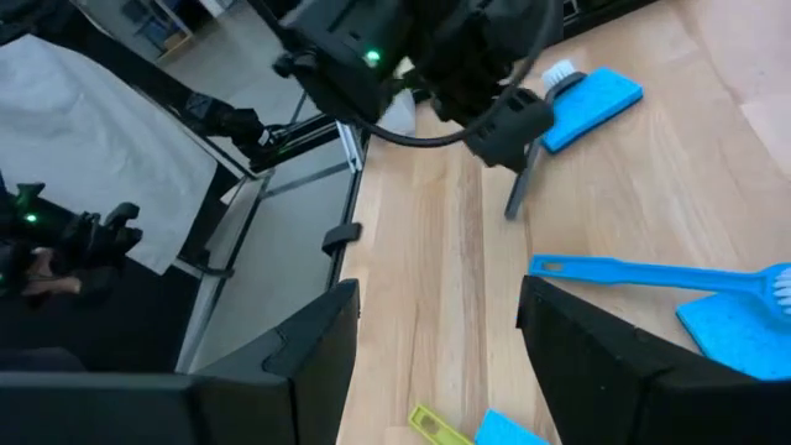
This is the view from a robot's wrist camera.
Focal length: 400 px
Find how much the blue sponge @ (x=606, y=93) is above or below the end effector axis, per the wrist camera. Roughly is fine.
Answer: Up 4 centimetres.
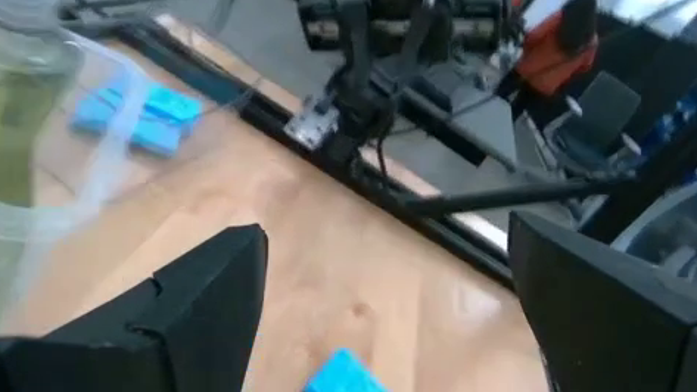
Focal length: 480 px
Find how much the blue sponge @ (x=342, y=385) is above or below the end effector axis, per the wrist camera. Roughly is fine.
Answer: Down 26 centimetres.
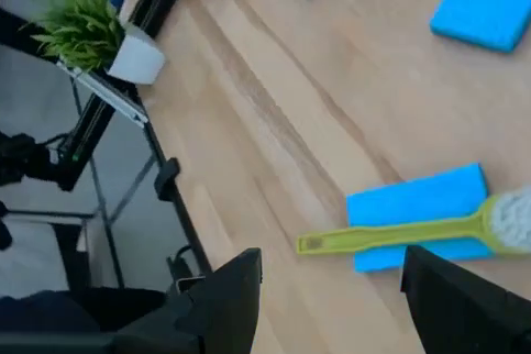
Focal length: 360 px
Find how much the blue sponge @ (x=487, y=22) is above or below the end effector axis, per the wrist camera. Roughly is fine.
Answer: Up 9 centimetres.
